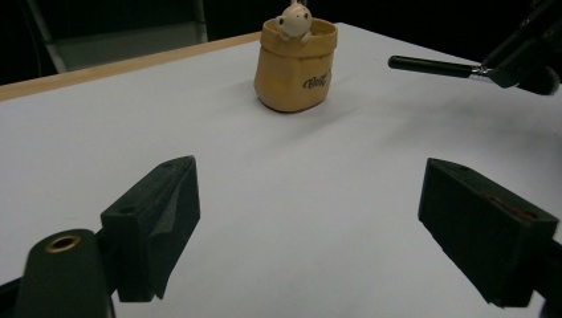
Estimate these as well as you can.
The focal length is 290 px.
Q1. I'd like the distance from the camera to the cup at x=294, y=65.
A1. Close to 27.2 cm.

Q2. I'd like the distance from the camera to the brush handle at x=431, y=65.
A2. Close to 26.8 cm.

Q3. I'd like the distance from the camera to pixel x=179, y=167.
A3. Close to 8.7 cm.

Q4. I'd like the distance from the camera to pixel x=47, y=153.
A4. Close to 23.6 cm.

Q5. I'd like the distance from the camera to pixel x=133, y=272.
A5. Close to 6.6 cm.

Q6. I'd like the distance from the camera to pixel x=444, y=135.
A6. Close to 28.7 cm.

